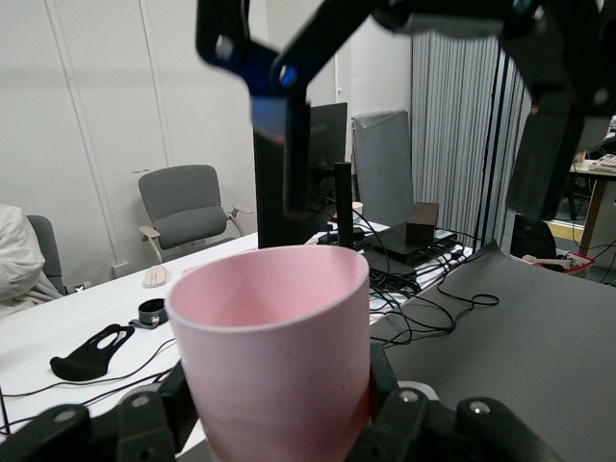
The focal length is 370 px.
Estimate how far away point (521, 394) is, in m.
0.627
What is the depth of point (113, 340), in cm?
83.3
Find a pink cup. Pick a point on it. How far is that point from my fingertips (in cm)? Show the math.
Where the fingertips would meet: at (287, 376), depth ≈ 16.4 cm
Pink cup: at (266, 375), depth ≈ 9.6 cm
Ahead = object depth − fingertip depth = 9.6 − 16.4 = -6.8 cm
Right of the fingertips ≈ -0.1 cm
Down from the fingertips ≈ -2.6 cm
Straight-line distance = √(ahead² + right² + down²) = √((-6.8)² + (-0.1)² + (-2.6)²) = 7.3 cm
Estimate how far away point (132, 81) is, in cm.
196.7
